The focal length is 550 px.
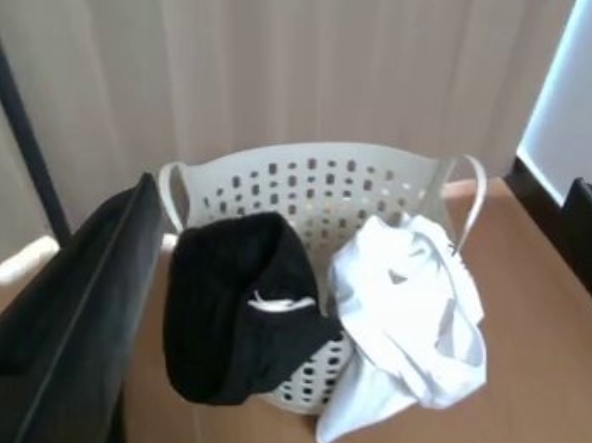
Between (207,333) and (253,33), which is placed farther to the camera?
(253,33)

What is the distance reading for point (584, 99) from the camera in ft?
3.566

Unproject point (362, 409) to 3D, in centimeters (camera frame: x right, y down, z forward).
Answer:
(9.3, 26.0, 75.8)

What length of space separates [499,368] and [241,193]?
55.4 centimetres

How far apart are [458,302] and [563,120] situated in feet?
2.290

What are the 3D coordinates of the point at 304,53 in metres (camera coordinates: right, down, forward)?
(0.017, -0.300, 0.993)

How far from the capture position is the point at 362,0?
3.110ft

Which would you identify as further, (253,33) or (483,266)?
(483,266)

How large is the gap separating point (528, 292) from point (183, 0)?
0.849m

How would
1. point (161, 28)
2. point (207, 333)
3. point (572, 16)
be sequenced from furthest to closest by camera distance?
point (572, 16) > point (161, 28) > point (207, 333)

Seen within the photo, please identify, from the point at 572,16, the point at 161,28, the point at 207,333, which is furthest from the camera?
the point at 572,16

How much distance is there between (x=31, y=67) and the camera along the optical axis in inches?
34.61

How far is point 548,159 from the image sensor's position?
48.57 inches

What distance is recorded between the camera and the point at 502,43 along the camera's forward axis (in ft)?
3.535

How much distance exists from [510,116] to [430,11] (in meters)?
0.364

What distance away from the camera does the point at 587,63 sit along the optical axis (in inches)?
41.60

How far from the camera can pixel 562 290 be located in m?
1.119

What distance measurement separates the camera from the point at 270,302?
2.089 ft

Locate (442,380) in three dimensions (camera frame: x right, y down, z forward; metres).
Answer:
(0.175, 0.190, 0.650)

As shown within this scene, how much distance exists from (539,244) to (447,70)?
1.448 ft

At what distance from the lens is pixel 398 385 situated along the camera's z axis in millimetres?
739

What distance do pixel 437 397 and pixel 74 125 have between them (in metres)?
0.743

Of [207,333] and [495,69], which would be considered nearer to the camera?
[207,333]
